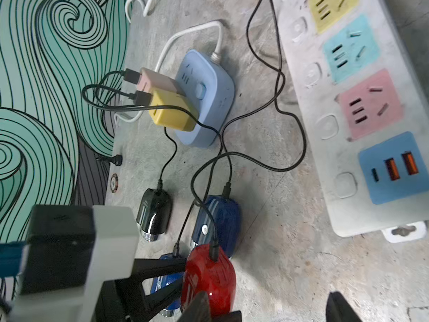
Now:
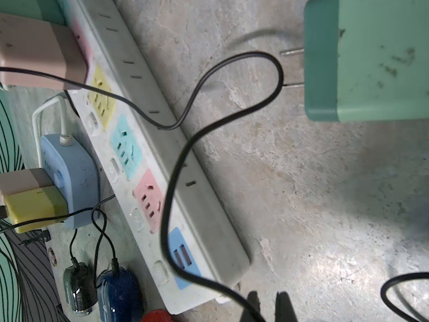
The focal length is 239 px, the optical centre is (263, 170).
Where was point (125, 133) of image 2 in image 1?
[356, 34]
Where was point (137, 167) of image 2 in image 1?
[361, 68]
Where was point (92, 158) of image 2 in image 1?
[234, 82]
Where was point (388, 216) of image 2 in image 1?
out of view
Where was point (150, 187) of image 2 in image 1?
[376, 90]
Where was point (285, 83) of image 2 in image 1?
out of view
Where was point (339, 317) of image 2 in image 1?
out of view
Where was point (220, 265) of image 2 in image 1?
out of view
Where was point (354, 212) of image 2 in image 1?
out of view
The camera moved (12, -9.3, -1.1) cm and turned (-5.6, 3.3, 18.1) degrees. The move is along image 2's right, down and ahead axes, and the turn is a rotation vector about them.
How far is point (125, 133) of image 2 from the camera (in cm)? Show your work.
Same point in image 1: (356, 34)
Lens distortion: small, but non-square pixels can throw off triangulation
Estimated depth ≈ 16.9 cm
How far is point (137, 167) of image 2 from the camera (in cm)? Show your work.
Same point in image 1: (361, 68)
Lens distortion: small, but non-square pixels can throw off triangulation
Estimated depth ≈ 16.7 cm
